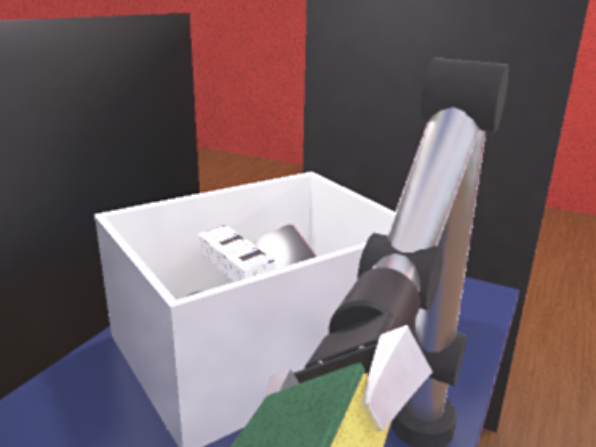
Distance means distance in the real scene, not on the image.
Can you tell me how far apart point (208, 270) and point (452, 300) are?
487mm

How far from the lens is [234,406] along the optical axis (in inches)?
27.99

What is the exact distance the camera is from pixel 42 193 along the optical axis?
98.2cm

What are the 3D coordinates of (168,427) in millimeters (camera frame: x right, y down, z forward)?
(-170, 269, 726)

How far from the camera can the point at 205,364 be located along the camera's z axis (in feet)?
2.161

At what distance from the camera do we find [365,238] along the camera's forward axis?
923 millimetres

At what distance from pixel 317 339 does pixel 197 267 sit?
29.5 centimetres

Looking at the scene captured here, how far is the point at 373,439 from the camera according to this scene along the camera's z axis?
290 millimetres

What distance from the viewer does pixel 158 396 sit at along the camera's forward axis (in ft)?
2.411

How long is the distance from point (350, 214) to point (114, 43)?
0.566m

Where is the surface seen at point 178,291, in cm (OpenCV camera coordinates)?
(-20.6, 11.8, 94.9)

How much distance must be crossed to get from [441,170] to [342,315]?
0.186m

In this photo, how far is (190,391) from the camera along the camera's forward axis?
2.169ft

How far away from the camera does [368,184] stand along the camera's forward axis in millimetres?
1435

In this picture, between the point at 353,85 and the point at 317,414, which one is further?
the point at 353,85

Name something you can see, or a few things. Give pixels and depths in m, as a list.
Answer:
- box (235, 254): 0.772 m
